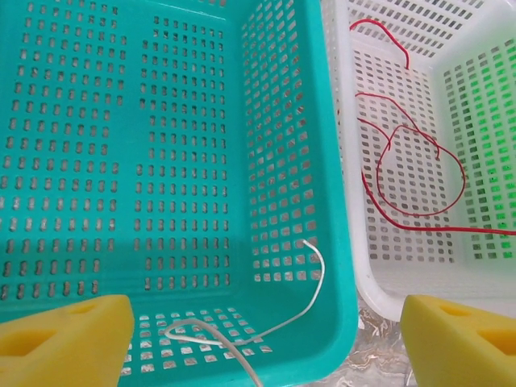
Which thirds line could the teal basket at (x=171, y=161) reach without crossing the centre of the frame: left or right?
Left.
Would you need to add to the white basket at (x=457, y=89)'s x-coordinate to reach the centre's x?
No.
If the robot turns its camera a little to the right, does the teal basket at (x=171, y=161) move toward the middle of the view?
No.
